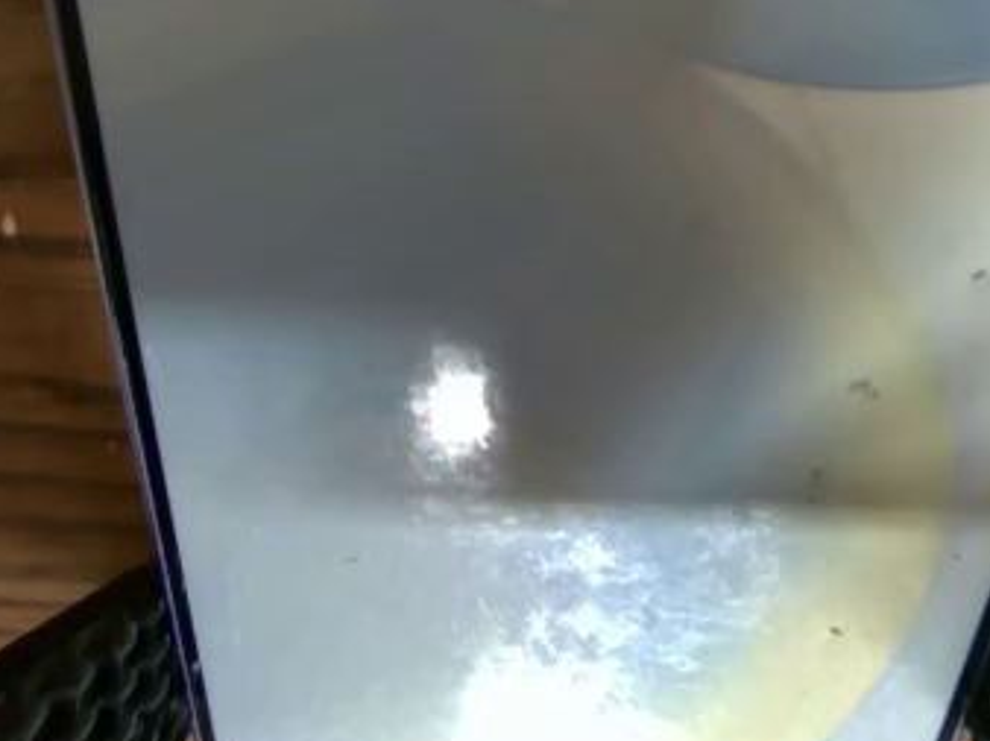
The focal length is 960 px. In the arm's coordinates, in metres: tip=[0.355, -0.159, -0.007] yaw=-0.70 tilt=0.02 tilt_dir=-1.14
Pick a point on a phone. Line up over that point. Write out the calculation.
Phone: at (631, 282)
Going straight down, the gripper lands at: (537, 620)
Error right in the picture ≈ 0.006 m
Error up in the picture ≈ 0.042 m
Picture right, in the arm's axes = (cos(yaw), sin(yaw)) = (cos(-0.70), sin(-0.70)) = (0.765, -0.644)
Picture up, in the arm's axes = (-sin(yaw), cos(yaw)) = (0.644, 0.765)
Move = error right × picture right + error up × picture up = 0.006 × (0.765, -0.644) + 0.042 × (0.644, 0.765) = (0.032, 0.028) m
Goal = tip + move = (0.355, -0.159) + (0.032, 0.028) = (0.387, -0.131) m
Distance to move = √(0.032² + 0.028²) = 0.043 m
Already lined up (within 0.02 m)? 0.043 ≥ 0.02, so no
